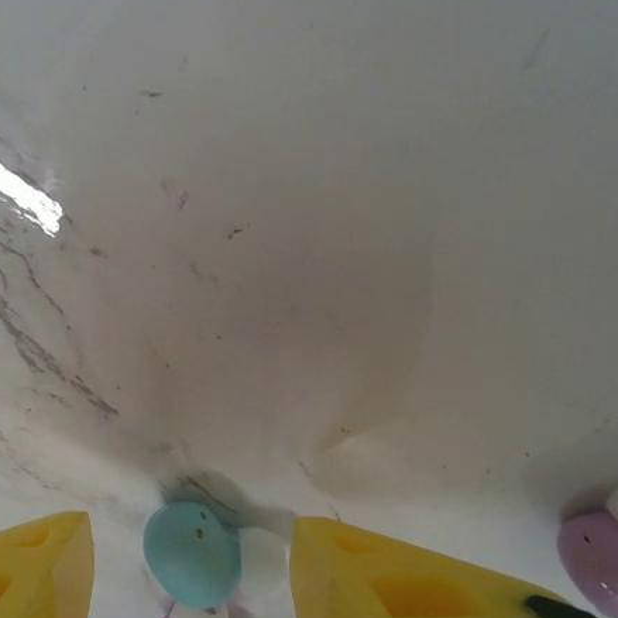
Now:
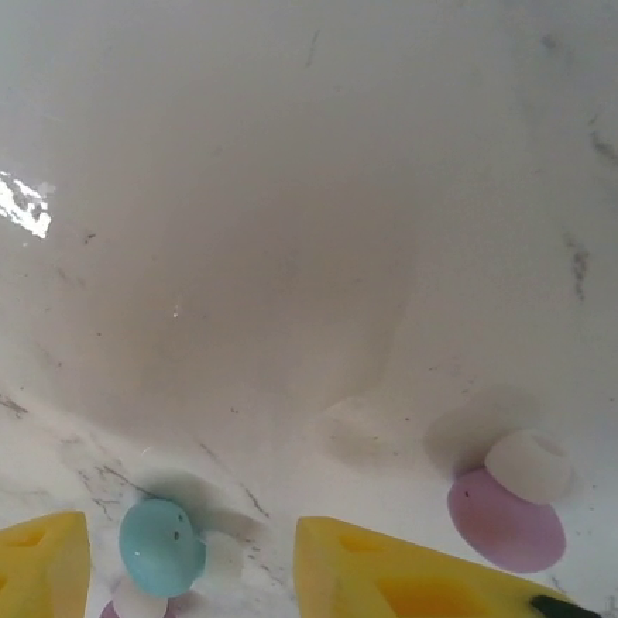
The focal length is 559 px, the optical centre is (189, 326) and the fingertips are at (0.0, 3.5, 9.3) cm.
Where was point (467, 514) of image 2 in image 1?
[584, 560]
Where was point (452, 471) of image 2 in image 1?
[560, 511]
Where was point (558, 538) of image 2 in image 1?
out of view
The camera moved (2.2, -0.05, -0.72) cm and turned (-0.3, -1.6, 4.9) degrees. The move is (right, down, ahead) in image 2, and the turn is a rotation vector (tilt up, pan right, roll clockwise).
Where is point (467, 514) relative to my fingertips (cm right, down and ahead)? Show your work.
Same point in image 1: (584, 560)
Lens distortion: small
With the camera's turn undone = (584, 560) rotated by (0.3, 1.6, -4.9) degrees = (626, 526)
Parallax in x = 626 - 467 = 159 px
Pixels from centre = 626 - 189 = 437 px
Depth = (focal length * move right - pixels from centre * move ahead) / parallax = (559 * 2.2 - 437 * (-0.72)) / 159 = (1229.8 - (-314.64)) / 159 = 1544.44 / 159 = 9.7 cm
Right of the camera = (x - centre x) * depth / focal length = (467 - 189) * 9.7 / 559 = 4.8 cm
Down from the camera = (y - centre y) * depth / focal length = (514 - 326) * 9.7 / 559 = 3.3 cm
From the fingertips = (right, down, depth) - fingertips = (4.8, 3.3, 9.7) - (0.0, 3.5, 9.3) = (4.8, -0.2, 0.4) cm
Between the fingers? maybe
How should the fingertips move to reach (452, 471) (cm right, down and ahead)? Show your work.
Same point in image 1: (560, 511)
Lens distortion: small
With the camera's turn undone = (560, 511) rotated by (0.3, 1.6, -4.9) degrees = (597, 478)
Parallax in x = 597 - 452 = 145 px
Pixels from centre = 597 - 189 = 408 px
Depth = (focal length * move right - pixels from centre * move ahead) / parallax = (559 * 2.2 - 408 * (-0.72)) / 145 = (1229.8 - (-293.76)) / 145 = 1523.56 / 145 = 10.5 cm
Right of the camera = (x - centre x) * depth / focal length = (452 - 189) * 10.5 / 559 = 4.9 cm
Down from the camera = (y - centre y) * depth / focal length = (471 - 326) * 10.5 / 559 = 2.7 cm
From the fingertips = (right, down, depth) - fingertips = (4.9, 2.7, 10.5) - (0.0, 3.5, 9.3) = (4.9, -0.8, 1.2) cm
Between the fingers? maybe
